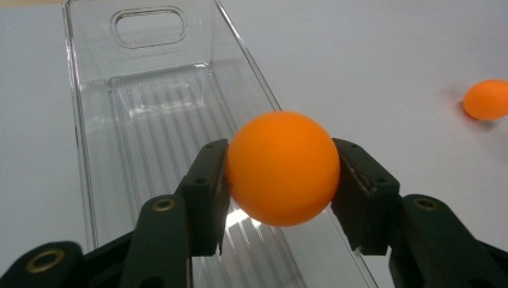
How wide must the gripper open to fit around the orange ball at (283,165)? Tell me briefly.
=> Roughly 36mm.
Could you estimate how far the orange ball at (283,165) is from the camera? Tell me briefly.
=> 68mm.
